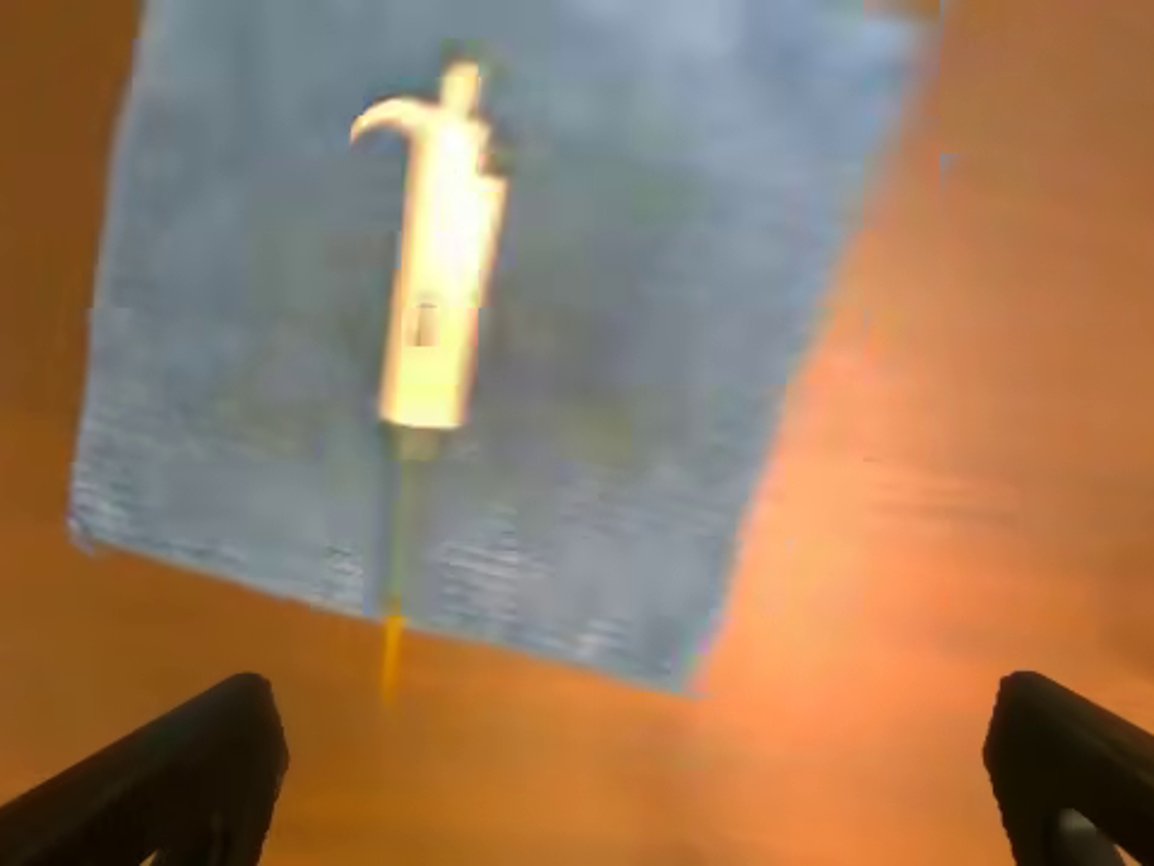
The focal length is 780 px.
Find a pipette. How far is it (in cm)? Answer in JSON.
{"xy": [436, 287], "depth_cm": 29.6}
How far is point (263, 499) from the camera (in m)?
0.335
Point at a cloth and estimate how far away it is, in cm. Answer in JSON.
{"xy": [657, 313], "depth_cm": 32.1}
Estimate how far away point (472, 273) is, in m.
0.300
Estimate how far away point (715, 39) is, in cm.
29.7
